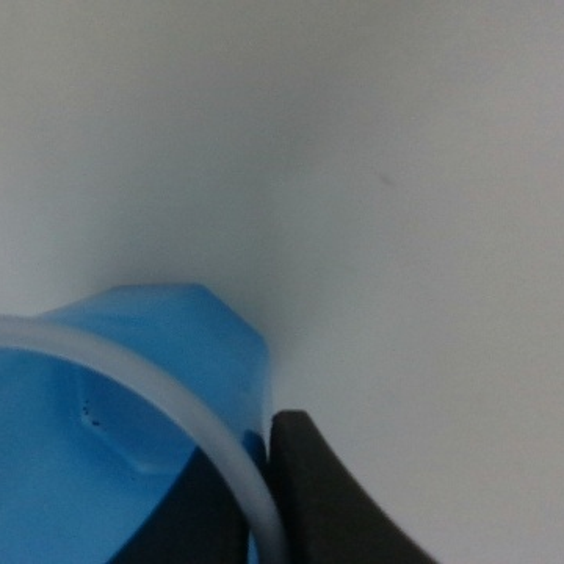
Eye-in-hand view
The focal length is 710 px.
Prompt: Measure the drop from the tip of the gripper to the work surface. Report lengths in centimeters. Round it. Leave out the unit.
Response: 5

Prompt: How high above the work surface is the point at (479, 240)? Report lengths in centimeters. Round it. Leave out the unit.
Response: 0

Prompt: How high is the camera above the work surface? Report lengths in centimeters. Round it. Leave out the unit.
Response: 16

